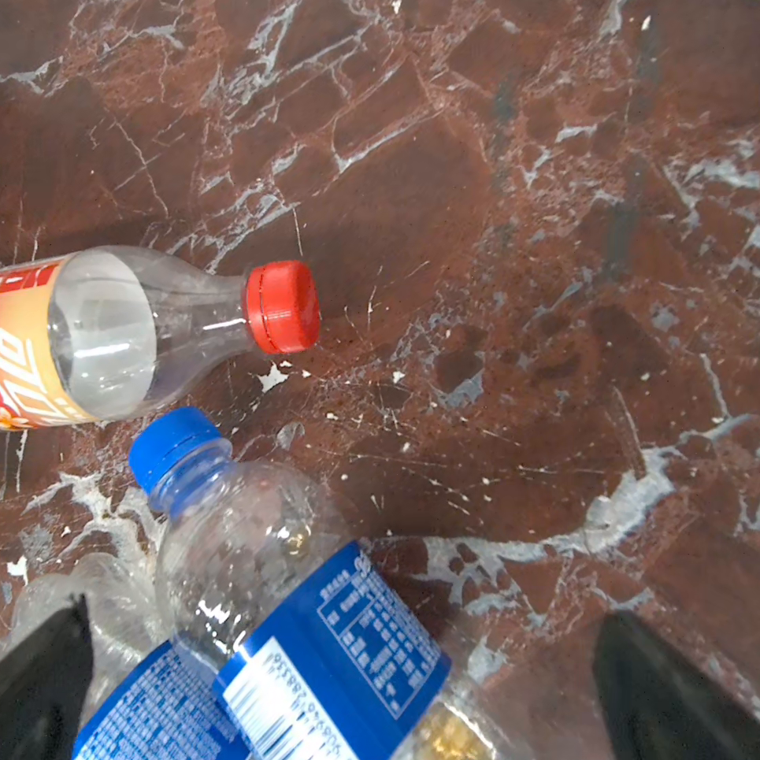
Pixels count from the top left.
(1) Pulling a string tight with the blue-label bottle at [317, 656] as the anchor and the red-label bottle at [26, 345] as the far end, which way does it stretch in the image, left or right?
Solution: Left
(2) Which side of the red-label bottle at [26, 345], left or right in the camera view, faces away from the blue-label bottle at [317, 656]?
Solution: Left
